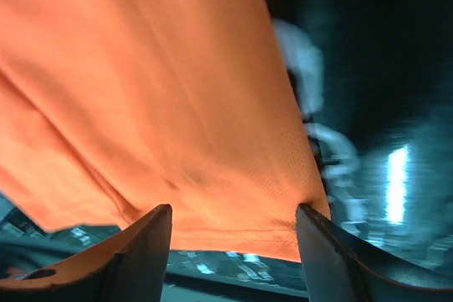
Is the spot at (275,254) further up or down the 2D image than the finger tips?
down
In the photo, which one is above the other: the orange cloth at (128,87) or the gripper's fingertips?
the orange cloth at (128,87)
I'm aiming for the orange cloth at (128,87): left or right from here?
left
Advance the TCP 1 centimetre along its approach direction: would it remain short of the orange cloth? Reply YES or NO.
YES
